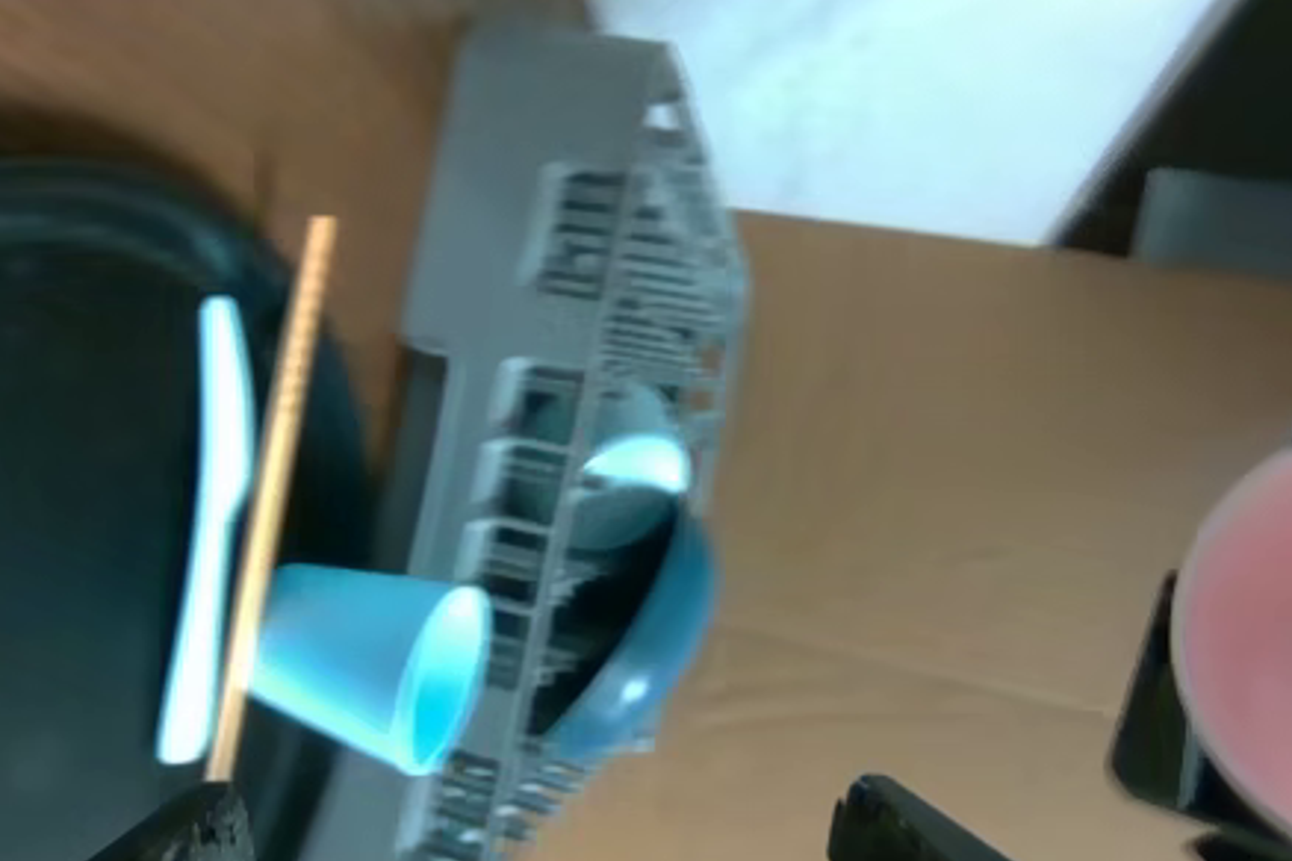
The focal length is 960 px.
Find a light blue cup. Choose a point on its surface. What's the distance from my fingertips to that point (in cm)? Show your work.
Where the fingertips would meet: at (535, 826), depth ~ 9.5 cm
Light blue cup: at (376, 638), depth ~ 36.0 cm
Ahead = object depth - fingertip depth = 36.0 - 9.5 = 26.5 cm
Right of the fingertips ~ -6.2 cm
Down from the fingertips ~ 2.3 cm
Distance = sqrt(ahead**2 + right**2 + down**2) = sqrt(26.5**2 + (-6.2)**2 + 2.3**2) = 27.3 cm
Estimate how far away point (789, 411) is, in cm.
93.3
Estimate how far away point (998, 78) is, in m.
0.65
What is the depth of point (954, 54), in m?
0.62
